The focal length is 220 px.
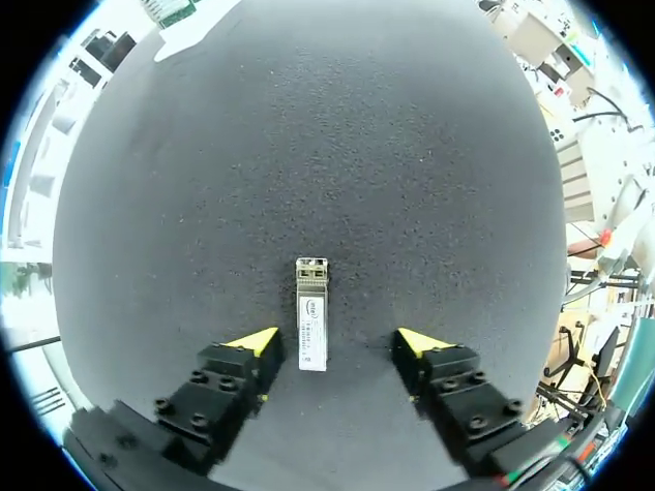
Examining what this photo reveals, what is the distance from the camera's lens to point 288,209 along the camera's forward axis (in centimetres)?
10.3

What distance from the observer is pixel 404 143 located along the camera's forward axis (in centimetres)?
10.2

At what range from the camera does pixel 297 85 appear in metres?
0.110

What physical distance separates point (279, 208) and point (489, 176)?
0.397 ft

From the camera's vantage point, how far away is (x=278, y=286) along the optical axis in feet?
0.328

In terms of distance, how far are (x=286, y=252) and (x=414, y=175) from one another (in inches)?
2.93

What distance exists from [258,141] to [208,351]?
10.7 centimetres

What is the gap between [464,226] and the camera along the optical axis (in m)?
0.096

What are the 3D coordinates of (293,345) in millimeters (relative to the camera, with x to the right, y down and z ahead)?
(-17, 49, 98)

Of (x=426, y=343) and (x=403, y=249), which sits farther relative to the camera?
(x=403, y=249)

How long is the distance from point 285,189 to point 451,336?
113 mm

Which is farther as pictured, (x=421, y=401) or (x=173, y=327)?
(x=173, y=327)

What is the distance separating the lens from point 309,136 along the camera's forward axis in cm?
10.6

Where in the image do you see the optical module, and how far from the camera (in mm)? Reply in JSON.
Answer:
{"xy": [311, 327], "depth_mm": 93}

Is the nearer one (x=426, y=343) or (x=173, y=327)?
(x=426, y=343)

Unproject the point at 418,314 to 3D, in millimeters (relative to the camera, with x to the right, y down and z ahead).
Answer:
(43, 33, 94)

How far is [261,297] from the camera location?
10.0cm

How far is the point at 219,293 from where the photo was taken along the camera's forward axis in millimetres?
101
